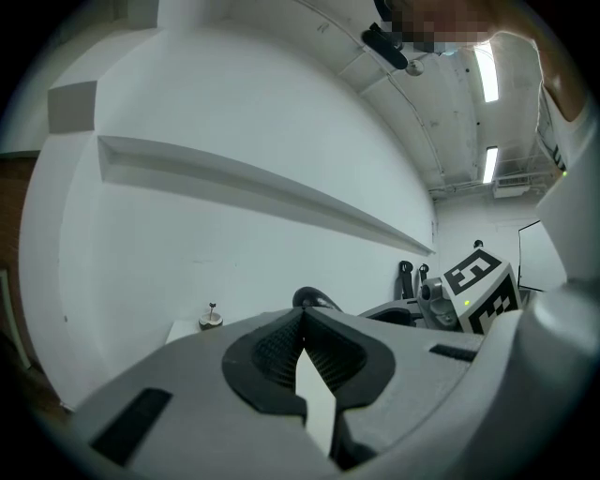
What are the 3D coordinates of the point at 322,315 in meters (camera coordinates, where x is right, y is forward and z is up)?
(0.014, 0.094, -0.055)

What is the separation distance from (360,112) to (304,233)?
5.393ft

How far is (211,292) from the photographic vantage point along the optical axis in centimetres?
59.8

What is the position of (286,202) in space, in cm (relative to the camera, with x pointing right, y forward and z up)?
(-10.0, 85.9, 22.0)

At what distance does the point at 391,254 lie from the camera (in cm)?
165.2

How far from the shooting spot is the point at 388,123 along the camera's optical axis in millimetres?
1711

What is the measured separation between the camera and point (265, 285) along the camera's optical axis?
75.6 cm

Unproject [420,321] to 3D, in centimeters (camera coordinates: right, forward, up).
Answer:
(13.5, 12.1, -9.5)

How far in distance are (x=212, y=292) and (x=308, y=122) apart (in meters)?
1.181

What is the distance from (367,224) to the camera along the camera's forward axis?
1.355 meters

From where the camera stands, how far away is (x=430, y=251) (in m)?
2.973

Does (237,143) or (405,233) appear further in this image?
(405,233)

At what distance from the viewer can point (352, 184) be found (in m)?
1.004

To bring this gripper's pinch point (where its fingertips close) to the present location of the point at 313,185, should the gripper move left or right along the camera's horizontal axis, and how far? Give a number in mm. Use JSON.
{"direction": "right", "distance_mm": 55}

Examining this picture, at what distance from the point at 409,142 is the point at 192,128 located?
315.1cm

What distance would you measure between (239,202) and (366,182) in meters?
1.019

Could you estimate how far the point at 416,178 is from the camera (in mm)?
2363

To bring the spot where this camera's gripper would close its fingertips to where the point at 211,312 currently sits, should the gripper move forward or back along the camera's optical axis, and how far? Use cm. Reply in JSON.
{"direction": "forward", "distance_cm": 42.4}

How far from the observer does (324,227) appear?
102.4cm

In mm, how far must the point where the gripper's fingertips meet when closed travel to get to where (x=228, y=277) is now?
677

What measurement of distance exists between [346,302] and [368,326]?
121.7cm

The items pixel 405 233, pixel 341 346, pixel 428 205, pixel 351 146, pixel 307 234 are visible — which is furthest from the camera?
pixel 428 205

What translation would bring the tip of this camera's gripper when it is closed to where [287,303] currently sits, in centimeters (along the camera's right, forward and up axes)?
(-10.2, 71.1, -34.7)

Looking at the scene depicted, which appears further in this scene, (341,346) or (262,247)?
(262,247)

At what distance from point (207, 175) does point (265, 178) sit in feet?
1.004

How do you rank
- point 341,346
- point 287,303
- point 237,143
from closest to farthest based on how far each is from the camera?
point 341,346 → point 237,143 → point 287,303

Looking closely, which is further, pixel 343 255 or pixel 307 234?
pixel 343 255
